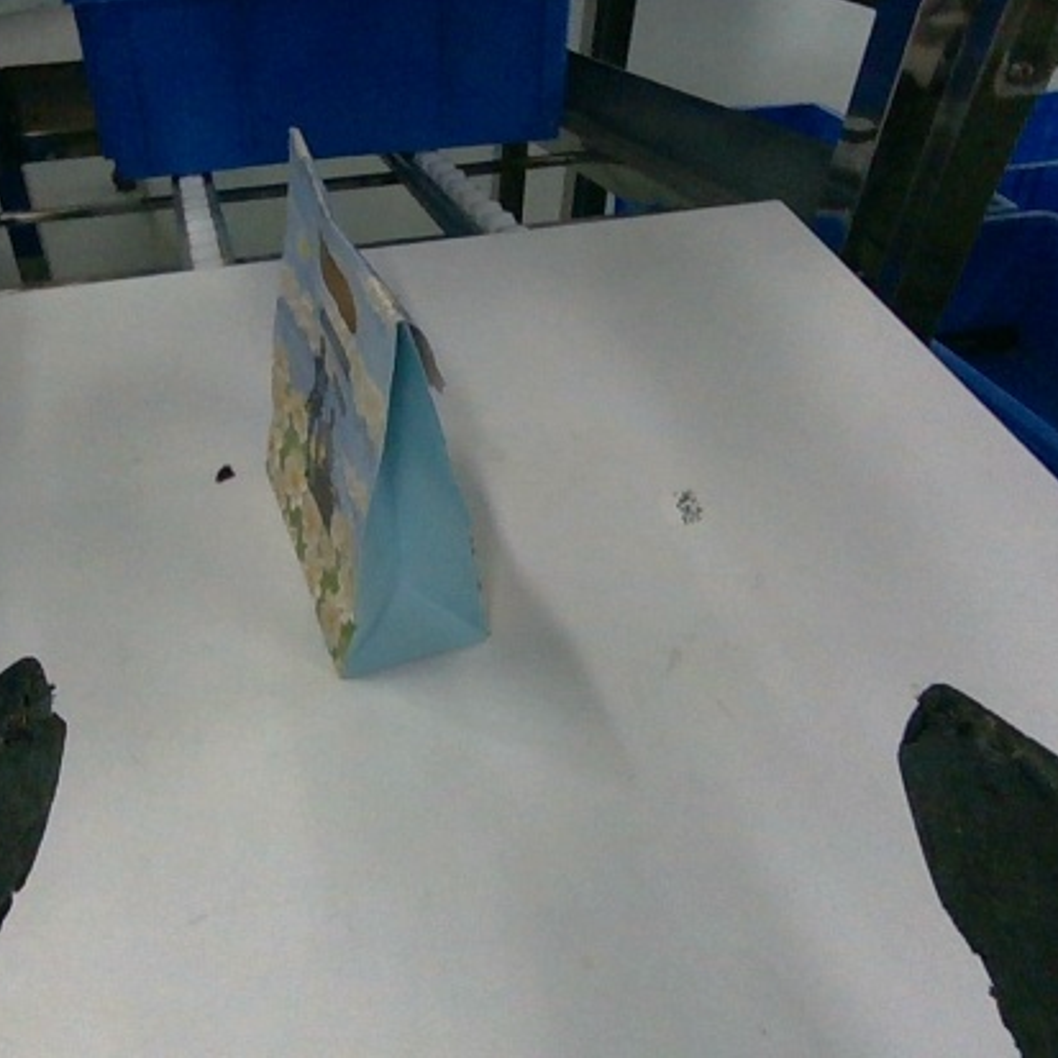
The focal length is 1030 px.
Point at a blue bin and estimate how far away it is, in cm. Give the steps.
Position in the image: (206, 70)
Edges: (88, 74), (565, 29)
Size in the image = sqrt((565 - 88)^2 + (74 - 29)^2) = 479 px
Real size: about 44.1 cm
Distance from the camera = focal length * real size / size in the image = 1030 * 44.1 / 479 = 94.8 cm
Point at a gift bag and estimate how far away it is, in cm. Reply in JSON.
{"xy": [377, 521], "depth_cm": 32.4}
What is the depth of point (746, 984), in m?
0.287
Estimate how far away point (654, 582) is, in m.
0.401
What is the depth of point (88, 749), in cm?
34.8
